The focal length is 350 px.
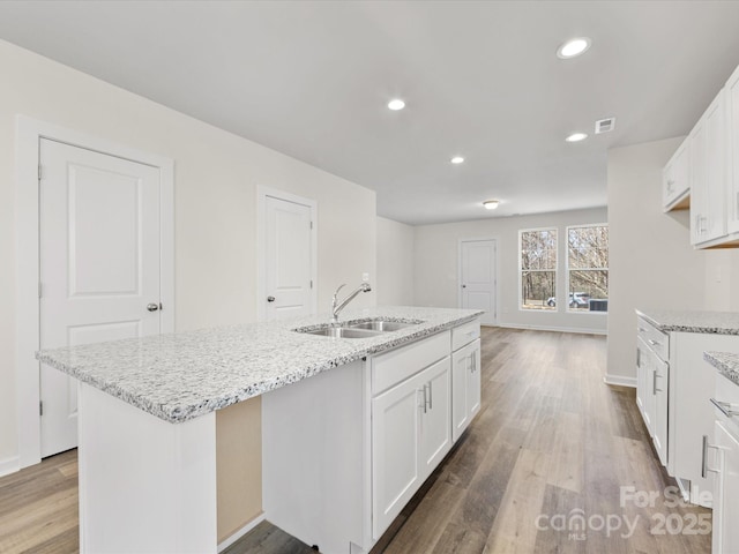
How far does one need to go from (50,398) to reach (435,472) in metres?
2.41

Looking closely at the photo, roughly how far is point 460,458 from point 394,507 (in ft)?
2.92

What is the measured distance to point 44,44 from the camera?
6.68 feet

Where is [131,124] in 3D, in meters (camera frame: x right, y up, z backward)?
(-1.73, 1.11, -2.56)

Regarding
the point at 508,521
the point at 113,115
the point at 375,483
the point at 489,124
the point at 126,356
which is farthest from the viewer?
the point at 489,124

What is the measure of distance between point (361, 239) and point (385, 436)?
3.91 meters

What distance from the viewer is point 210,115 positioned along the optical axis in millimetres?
2908

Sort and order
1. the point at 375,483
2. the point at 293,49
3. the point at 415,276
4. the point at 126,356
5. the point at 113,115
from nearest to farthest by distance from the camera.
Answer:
the point at 126,356 → the point at 375,483 → the point at 293,49 → the point at 113,115 → the point at 415,276

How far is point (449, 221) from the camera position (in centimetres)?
827

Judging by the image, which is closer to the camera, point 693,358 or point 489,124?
point 693,358

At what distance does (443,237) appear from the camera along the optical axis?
8602 millimetres

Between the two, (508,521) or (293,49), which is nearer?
(508,521)

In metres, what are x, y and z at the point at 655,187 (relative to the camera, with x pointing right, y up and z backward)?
(2.77, 0.87, -3.43)

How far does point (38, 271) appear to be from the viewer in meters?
2.14

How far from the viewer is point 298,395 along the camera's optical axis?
4.74 feet

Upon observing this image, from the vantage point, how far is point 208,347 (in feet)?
4.22

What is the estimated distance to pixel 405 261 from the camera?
8.68 metres

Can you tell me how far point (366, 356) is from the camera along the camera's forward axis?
1.29 meters

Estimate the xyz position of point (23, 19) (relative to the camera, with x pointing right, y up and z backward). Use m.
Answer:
(-1.80, 1.34, -1.84)

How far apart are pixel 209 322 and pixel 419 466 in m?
2.17

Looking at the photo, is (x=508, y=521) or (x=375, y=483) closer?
(x=375, y=483)

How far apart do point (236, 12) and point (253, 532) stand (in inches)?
96.8

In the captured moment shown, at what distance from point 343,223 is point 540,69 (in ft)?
9.77
